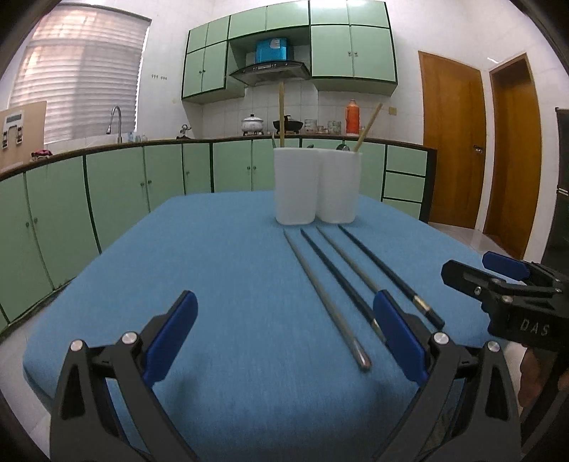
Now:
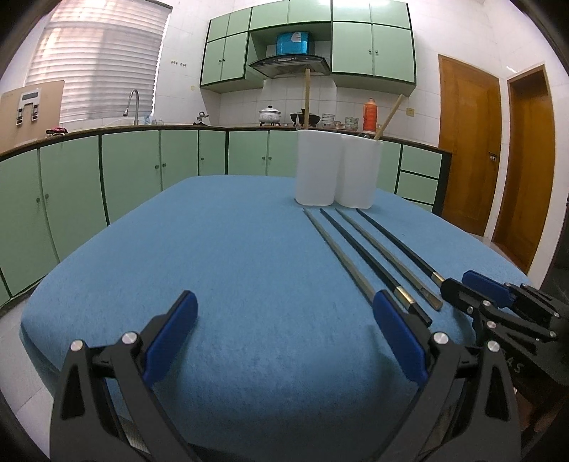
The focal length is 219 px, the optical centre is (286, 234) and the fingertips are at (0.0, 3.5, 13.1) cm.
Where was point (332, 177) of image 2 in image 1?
[311, 193]
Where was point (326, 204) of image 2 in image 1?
[307, 222]
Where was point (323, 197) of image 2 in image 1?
[303, 215]
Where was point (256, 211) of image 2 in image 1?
[235, 235]
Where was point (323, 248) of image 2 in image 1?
[300, 276]
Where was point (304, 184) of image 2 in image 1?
[284, 204]
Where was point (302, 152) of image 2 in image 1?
[278, 171]
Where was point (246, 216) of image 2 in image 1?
[224, 242]
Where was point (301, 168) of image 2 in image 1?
[279, 187]
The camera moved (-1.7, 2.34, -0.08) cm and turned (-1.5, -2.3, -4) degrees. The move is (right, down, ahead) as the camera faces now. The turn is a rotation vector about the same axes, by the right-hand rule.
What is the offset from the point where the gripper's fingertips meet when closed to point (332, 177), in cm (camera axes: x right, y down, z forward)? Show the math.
In image 1: (311, 193)
Lens distortion: too large to triangulate
Depth ≈ 34.9 cm
Right of the camera ≈ 7.6 cm
Down from the camera ≈ -9.4 cm
From the fingertips = (right, down, depth) - fingertips = (7.6, -9.4, 34.9) - (0.0, 3.5, 13.1) = (7.6, -12.9, 21.8) cm
Would closing now pinch that exact spot? no
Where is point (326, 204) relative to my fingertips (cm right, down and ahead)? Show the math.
In image 1: (307, 222)
Lens distortion: small
Without the rotation = (307, 222) rotated by (1.5, 2.3, 4) degrees = (317, 218)
Disparity in y = 218 - 204 = 14 px
Pixels from centre = 218 - 234 = -16 px
Depth = (focal length × move down - pixels from centre × move ahead) / disparity = (219 × 2.34 - (-16) × (-0.08)) / 14 = (512.46 - 1.28) / 14 = 511.18 / 14 = 36.5 cm
Right of the camera ≈ 6.8 cm
Down from the camera ≈ -5.1 cm
From the fingertips = (right, down, depth) - fingertips = (6.8, -5.1, 36.5) - (0.0, 3.5, 13.1) = (6.8, -8.6, 23.4) cm
Would closing now pinch that exact spot? no
